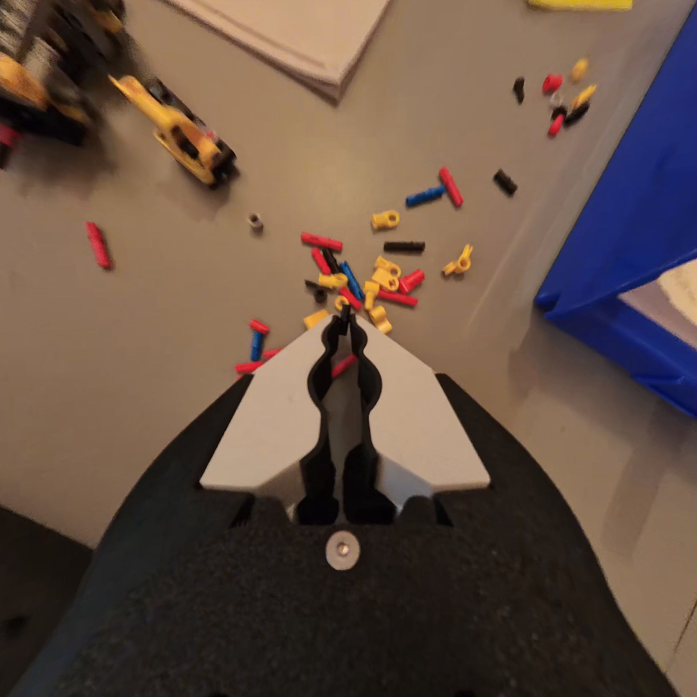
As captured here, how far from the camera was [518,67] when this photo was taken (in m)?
0.18

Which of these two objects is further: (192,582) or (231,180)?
(231,180)

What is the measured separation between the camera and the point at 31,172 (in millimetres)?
154

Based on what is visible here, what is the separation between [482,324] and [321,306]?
0.10 metres

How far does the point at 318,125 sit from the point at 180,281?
12.0cm

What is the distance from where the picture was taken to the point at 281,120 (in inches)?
6.63

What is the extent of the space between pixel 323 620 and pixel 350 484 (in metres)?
0.13

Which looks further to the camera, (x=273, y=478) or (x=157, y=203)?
(x=157, y=203)

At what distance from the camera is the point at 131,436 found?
6.20 inches

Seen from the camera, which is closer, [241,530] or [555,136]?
[241,530]

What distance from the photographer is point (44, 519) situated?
152mm

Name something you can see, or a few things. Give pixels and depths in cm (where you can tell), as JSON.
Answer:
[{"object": "blue bin", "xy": [637, 226], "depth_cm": 12.6}, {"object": "small black pin", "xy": [344, 318]}]

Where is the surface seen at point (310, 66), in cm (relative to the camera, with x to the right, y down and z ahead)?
(-2.1, -16.0, 16.5)

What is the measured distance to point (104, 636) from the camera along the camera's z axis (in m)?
0.04

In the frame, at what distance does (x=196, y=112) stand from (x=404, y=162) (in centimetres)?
12.1

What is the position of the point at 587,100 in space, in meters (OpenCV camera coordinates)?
(0.154, -0.160, 0.189)

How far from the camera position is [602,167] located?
7.48 inches

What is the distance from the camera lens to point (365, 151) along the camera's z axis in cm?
17.4
